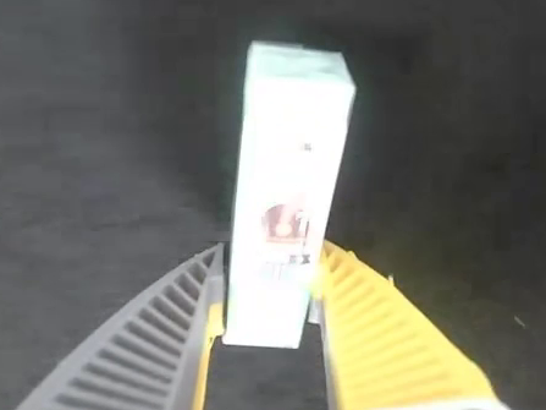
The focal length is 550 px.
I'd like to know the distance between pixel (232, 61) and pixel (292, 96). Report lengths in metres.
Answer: roughly 0.038 metres
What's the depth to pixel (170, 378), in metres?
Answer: roughly 0.094 metres
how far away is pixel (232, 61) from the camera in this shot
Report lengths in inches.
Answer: roughly 5.2 inches
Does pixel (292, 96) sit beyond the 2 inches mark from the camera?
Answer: yes
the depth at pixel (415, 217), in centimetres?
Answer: roughly 15.5 centimetres
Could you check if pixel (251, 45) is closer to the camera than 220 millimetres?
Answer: yes
